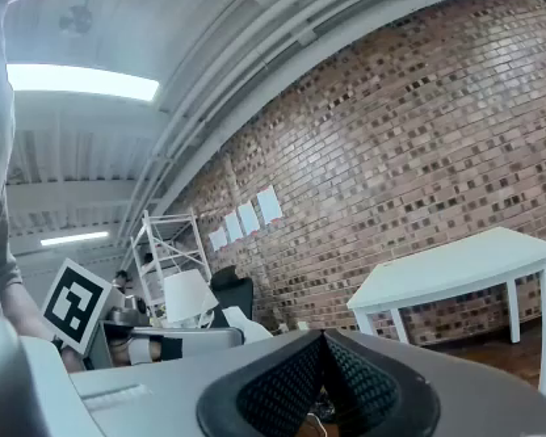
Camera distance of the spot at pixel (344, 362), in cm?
The camera's distance to the spot at pixel (344, 362) comes out to 7.3 centimetres.

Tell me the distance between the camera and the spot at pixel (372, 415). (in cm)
The spot at pixel (372, 415) sits 4.9 centimetres from the camera.

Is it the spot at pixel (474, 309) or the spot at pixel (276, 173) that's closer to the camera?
Of the two, the spot at pixel (474, 309) and the spot at pixel (276, 173), the one nearest the camera is the spot at pixel (474, 309).

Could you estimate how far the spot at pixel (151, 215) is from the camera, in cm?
From where the picture was taken, the spot at pixel (151, 215) is about 405.1 centimetres away.

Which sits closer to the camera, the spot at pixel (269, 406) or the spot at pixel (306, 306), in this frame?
The nearer to the camera, of the spot at pixel (269, 406) and the spot at pixel (306, 306), is the spot at pixel (269, 406).

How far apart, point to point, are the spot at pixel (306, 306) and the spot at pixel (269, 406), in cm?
The spot at pixel (269, 406) lies at a distance from the spot at pixel (306, 306) of about 167.0 centimetres.

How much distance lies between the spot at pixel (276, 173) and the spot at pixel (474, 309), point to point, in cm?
The vector from the spot at pixel (276, 173) to the spot at pixel (474, 309) has a length of 178.9 centimetres.

